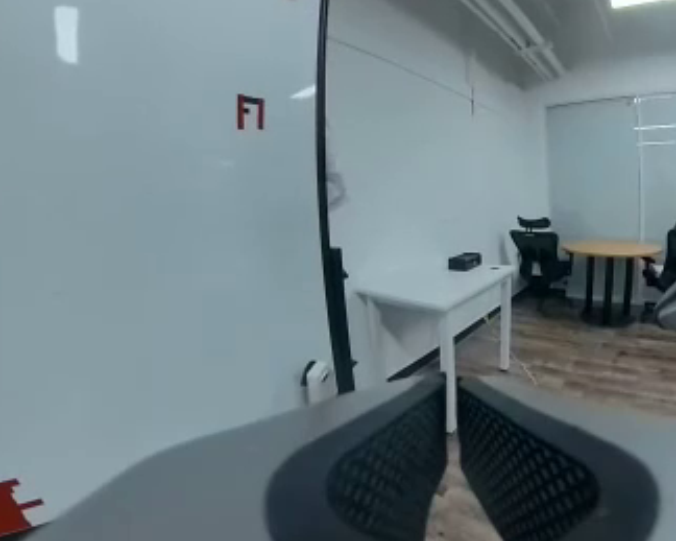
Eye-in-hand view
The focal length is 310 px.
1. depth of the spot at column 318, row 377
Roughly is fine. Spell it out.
Fifty-nine centimetres
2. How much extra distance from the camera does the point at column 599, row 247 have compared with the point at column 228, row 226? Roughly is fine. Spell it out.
One hundred eighty-five centimetres
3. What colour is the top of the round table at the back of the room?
Light wood brown
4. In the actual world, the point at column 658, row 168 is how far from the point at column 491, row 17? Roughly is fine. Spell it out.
Two hundred forty-two centimetres
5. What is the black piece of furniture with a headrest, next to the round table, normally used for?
Sitting on
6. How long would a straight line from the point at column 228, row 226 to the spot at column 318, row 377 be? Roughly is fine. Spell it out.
Thirty centimetres
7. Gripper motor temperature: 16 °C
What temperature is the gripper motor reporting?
16 °C
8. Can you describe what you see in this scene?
The view looks over the dark, textured fingers of a gripper into an office-like room with a wood-look floor. A large glossy white board with red markings fills the left side, and a white table with a small dark object on it stands against the wall. Further back there is a round table with black office chairs by a glass-like partition.
